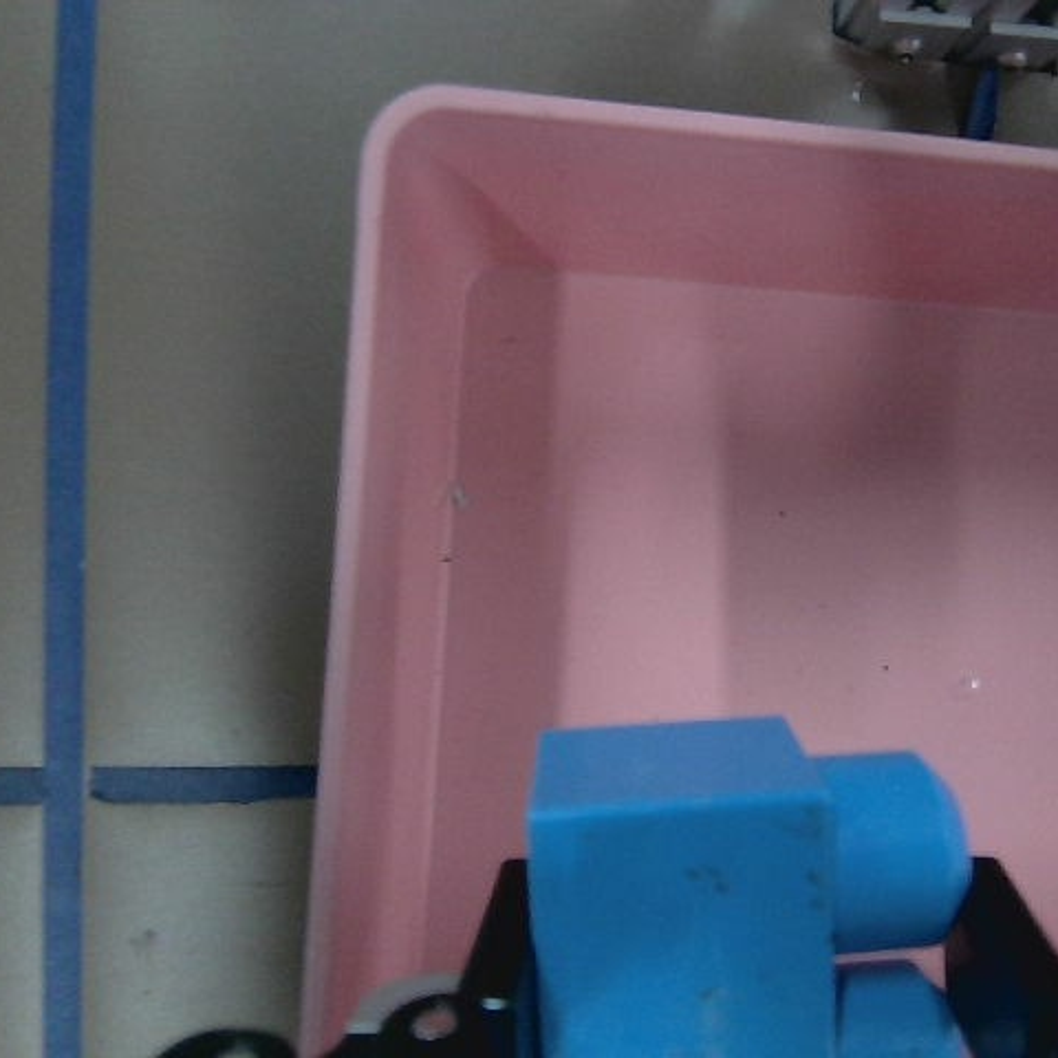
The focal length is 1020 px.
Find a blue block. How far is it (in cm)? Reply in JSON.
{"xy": [679, 836], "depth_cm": 13.8}
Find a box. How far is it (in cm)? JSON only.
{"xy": [964, 452], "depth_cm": 30.2}
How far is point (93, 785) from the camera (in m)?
0.279
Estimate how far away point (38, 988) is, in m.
0.280
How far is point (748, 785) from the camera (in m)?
0.142
